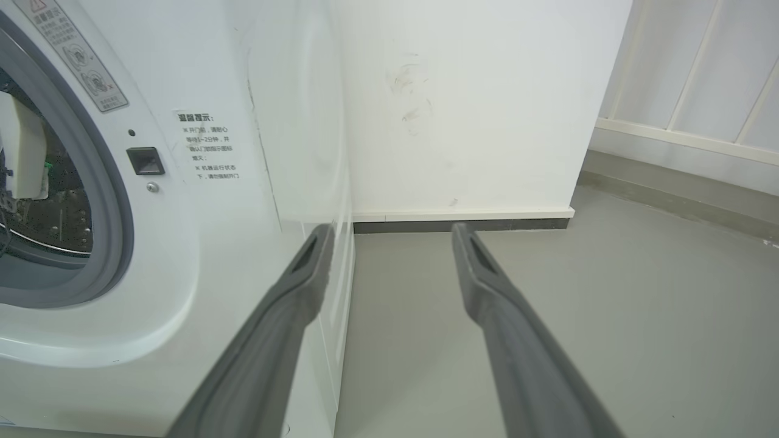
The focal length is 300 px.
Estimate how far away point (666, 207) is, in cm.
108.2
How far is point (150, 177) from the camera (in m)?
0.237
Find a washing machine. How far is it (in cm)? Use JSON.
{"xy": [234, 178], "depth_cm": 21.7}
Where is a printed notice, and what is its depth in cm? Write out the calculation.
Pixel: (209, 163)
Opposite edges: (206, 113), (210, 181)
Span in pixels = √((210 - 206)² + (181 - 113)²) = 68 px
Physical span ≈ 4.8 cm
Depth = focal length × physical span / span in pixels = 300 × 4.8 / 68 = 21.2 cm
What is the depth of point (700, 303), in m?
0.703
